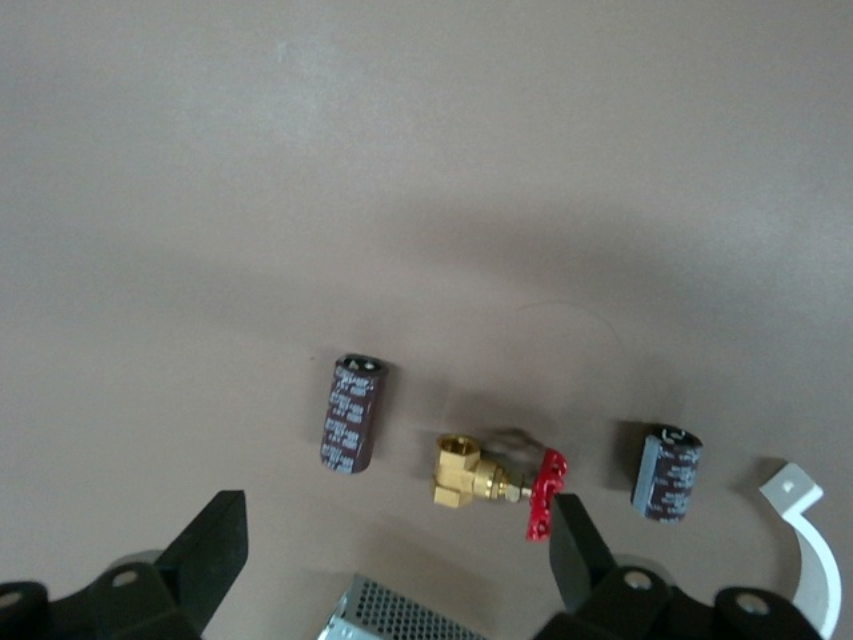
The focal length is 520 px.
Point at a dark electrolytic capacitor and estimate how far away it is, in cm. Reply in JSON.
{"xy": [360, 374], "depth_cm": 27.4}
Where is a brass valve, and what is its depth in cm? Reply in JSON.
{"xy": [467, 476], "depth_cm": 29.0}
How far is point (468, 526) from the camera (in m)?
0.325
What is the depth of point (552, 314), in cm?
28.6
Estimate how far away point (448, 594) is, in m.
0.340
